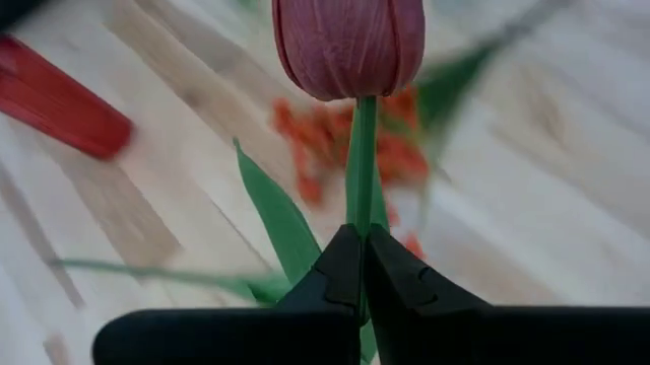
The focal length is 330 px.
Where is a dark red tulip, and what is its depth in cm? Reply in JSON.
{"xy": [348, 41], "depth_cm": 8.4}
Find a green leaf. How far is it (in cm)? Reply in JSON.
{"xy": [297, 247], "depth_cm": 25.9}
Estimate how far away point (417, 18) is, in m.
0.084
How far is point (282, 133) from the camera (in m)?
0.298
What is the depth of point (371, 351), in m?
0.220
